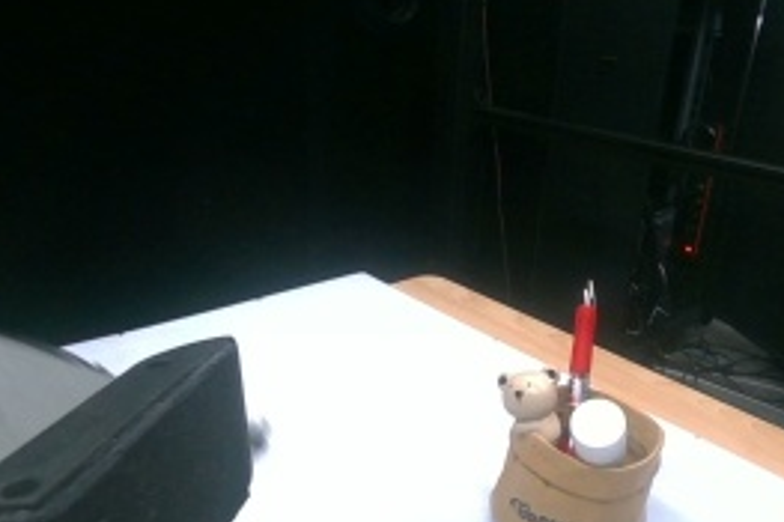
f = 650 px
1. The white cylinder or the upright red pen, which one's closer?
white cylinder
2. The white cylinder — how wide is it in reality (inches)? Leave out the unit.
0.9
3. What is the distance between the camera and the tan holder (inches)? Leave out the unit.
12.3
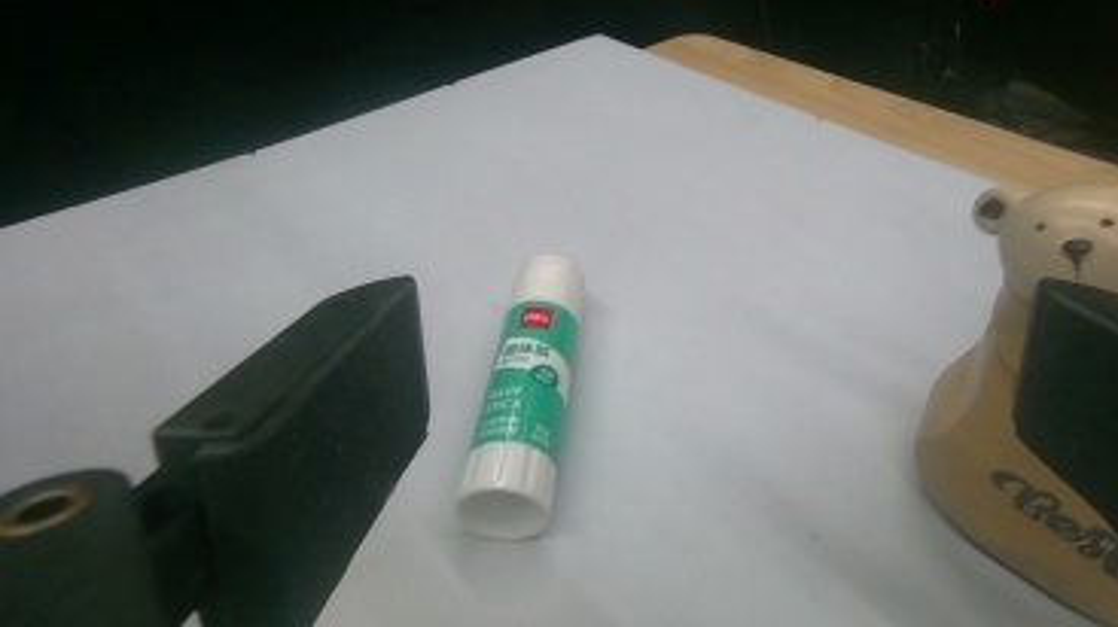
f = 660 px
4. The glue stick — how wide is it in reality (inches)? Leave out the unit.
0.9
5. What is the distance between the camera and the glue stick (inches)? Leave out the unit.
7.5
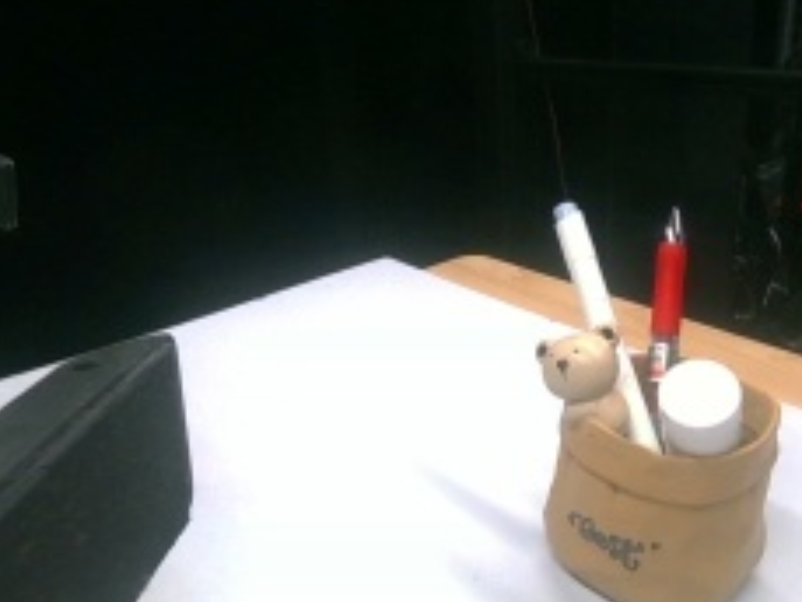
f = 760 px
6. The white cylinder cap — how wide is it in reality (inches)? Leave out the unit.
1.0
7. What is the distance between the camera and the red pen located at <667, 299> (inches)? Leave out the unit.
12.0
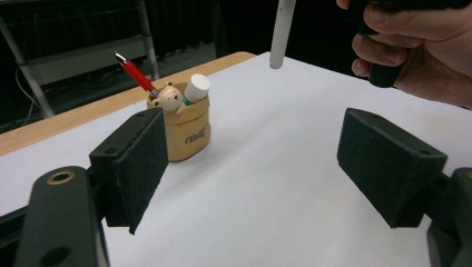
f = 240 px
8. The white-capped marker — how wide is it in reality (inches)? Leave out the unit.
1.0
9. What is the distance between the camera and the white-capped marker (inches)? Leave out the unit.
11.0
